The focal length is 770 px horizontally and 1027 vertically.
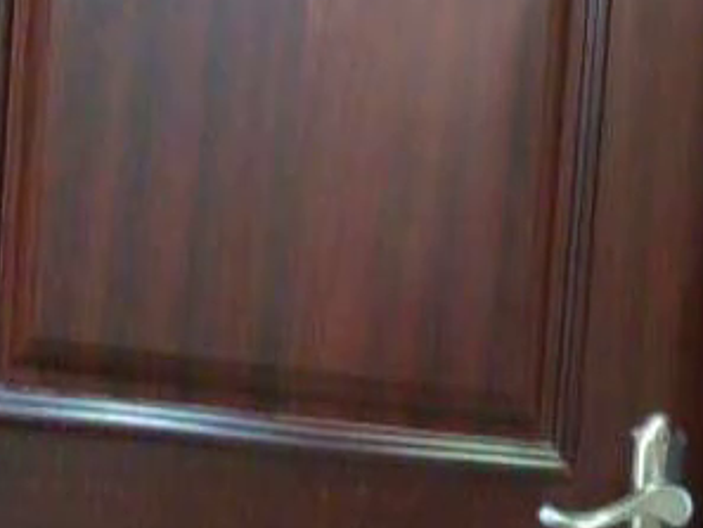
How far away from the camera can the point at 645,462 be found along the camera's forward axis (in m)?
0.55

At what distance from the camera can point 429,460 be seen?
0.56 meters

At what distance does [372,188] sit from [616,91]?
0.642 feet

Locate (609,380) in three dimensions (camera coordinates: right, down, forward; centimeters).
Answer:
(19.7, 6.4, 56.3)

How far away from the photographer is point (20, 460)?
0.58m

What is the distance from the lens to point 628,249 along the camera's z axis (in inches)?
22.43

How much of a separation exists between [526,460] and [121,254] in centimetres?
30.9

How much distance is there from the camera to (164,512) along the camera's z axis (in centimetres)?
56.8

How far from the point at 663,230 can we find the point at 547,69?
0.13m

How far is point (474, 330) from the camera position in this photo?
574 millimetres

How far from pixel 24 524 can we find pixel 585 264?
421mm

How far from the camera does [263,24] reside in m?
0.59

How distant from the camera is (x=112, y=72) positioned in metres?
0.60

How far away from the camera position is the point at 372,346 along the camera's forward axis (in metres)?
0.58

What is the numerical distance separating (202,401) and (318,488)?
3.72 inches

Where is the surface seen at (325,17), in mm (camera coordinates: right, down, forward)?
(-14, -134, 594)

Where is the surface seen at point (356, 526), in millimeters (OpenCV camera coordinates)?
(5, 142, 561)

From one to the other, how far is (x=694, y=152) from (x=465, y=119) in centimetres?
18.1
